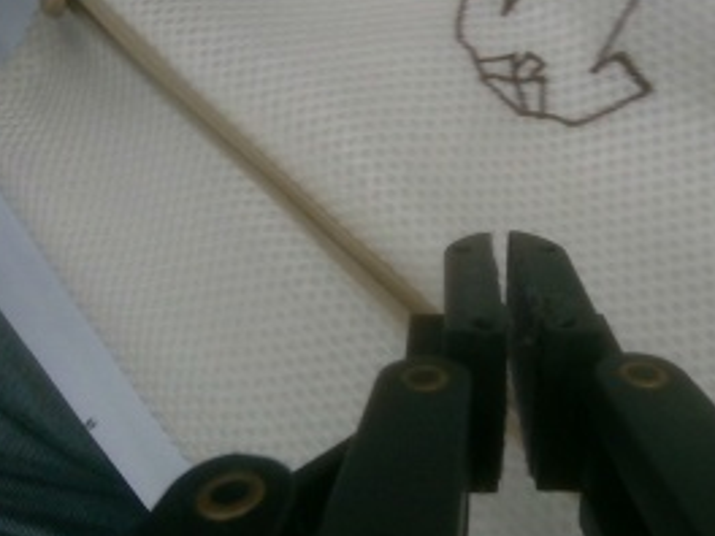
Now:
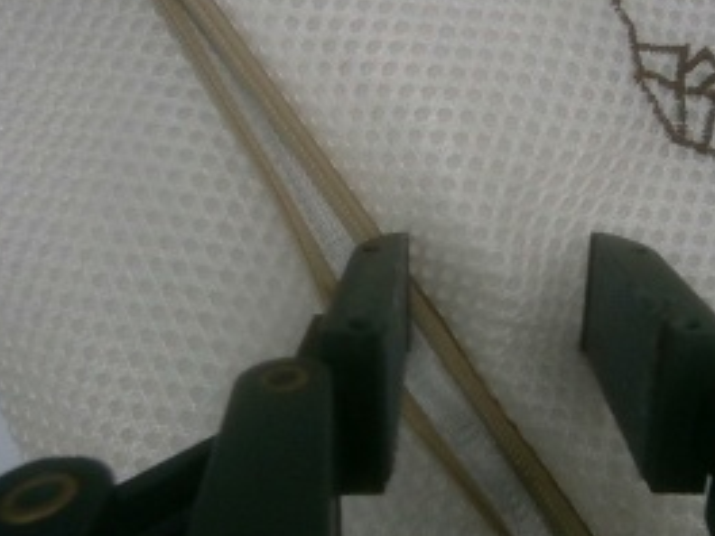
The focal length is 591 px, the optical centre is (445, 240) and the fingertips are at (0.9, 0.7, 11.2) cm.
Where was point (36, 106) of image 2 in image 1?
[130, 194]
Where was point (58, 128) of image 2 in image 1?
[152, 205]
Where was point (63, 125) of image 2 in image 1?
[155, 203]
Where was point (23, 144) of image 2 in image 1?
[127, 220]
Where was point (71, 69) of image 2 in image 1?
[144, 166]
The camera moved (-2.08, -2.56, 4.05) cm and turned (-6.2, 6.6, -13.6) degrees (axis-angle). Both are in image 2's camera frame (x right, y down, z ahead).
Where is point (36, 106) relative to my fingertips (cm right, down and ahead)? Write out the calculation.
Match in image 1: (130, 194)
Lens distortion: small
Corrected for the turn = (130, 194) rotated by (6.2, -6.6, 13.6) degrees = (59, 35)
Shift in y = 35 - 106 = -71 px
Pixels from centre = 35 - 240 = -205 px
Depth = (focal length · move down - pixels from centre · move ahead) / shift = (591 · (-2.56) - (-205) · 4.05) / (-71) = (-1512.96 - (-830.25)) / (-71) = -682.71 / (-71) = 9.6 cm
Right of the camera = (x - centre x) · depth / focal length = (36 - 445) · 9.6 / 591 = -6.6 cm
Down from the camera = (y - centre y) · depth / focal length = (106 - 240) · 9.6 / 591 = -2.2 cm
Offset = (right, down, depth) - fingertips = (-6.6, -2.2, 9.6) - (0.9, 0.7, 11.2) = (-7.5, -2.9, -1.6) cm
Would closing now pinch that exact spot? no
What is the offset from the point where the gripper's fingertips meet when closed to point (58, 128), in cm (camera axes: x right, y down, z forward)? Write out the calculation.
Match in image 1: (152, 205)
Lens distortion: small
Corrected for the turn = (152, 205) rotated by (6.2, -6.6, 13.6) degrees = (82, 53)
Shift in y = 53 - 128 = -75 px
Pixels from centre = 53 - 240 = -187 px
Depth = (focal length · move down - pixels from centre · move ahead) / shift = (591 · (-2.56) - (-187) · 4.05) / (-75) = (-1512.96 - (-757.35)) / (-75) = -755.61 / (-75) = 10.1 cm
Right of the camera = (x - centre x) · depth / focal length = (58 - 445) · 10.1 / 591 = -6.6 cm
Down from the camera = (y - centre y) · depth / focal length = (128 - 240) · 10.1 / 591 = -1.9 cm
Offset = (right, down, depth) - fingertips = (-6.6, -1.9, 10.1) - (0.9, 0.7, 11.2) = (-7.5, -2.6, -1.1) cm
Would closing now pinch that exact spot? no
